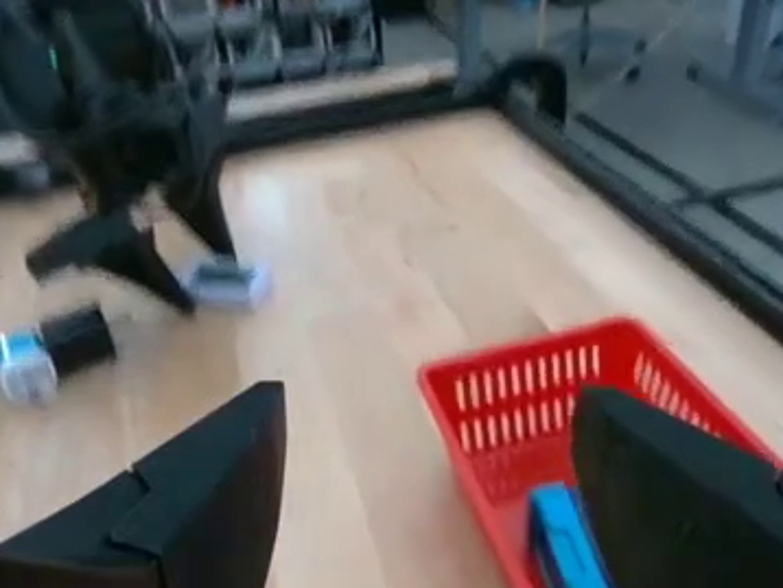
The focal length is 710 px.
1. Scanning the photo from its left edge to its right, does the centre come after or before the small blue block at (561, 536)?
before
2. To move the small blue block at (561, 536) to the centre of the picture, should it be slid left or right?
left
